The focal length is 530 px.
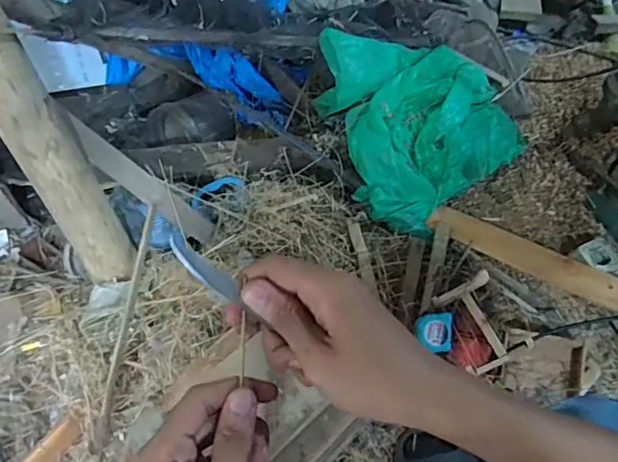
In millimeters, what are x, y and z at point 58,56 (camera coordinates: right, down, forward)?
(-484, -337, 1022)

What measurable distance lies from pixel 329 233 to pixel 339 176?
100 millimetres

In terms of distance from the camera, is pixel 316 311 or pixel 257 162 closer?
pixel 316 311

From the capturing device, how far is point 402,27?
1037 millimetres

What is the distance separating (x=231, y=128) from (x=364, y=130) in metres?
0.295

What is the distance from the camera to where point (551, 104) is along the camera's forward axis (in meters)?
1.079

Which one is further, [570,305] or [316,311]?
[570,305]

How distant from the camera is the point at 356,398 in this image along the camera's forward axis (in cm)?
26.7

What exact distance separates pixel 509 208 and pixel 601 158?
0.572 feet

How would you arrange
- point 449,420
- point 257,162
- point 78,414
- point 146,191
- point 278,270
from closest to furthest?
point 449,420, point 278,270, point 78,414, point 146,191, point 257,162

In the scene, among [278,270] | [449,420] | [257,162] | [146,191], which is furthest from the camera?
[257,162]

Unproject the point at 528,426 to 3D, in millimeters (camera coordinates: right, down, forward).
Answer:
(110, 98, 267)

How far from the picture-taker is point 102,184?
32.87 inches

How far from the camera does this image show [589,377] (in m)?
0.810

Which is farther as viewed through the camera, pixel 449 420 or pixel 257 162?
pixel 257 162

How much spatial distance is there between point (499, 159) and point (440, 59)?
20.8 centimetres

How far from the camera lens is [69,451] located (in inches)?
30.06

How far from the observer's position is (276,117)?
100.7 cm

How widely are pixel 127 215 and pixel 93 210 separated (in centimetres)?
14.1

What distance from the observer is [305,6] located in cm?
118.8

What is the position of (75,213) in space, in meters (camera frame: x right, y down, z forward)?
(-0.347, -0.025, 0.788)

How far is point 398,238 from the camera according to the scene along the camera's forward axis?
92.2cm

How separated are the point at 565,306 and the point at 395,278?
280mm
